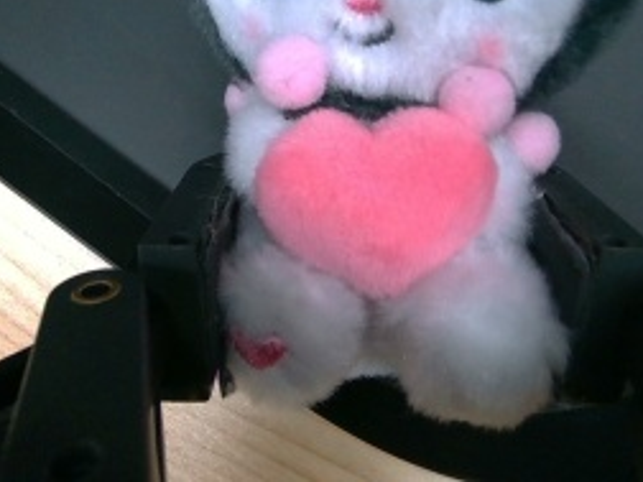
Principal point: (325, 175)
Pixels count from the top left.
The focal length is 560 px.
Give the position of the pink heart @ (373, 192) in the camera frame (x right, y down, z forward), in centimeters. (0.5, 0.2, 6.0)
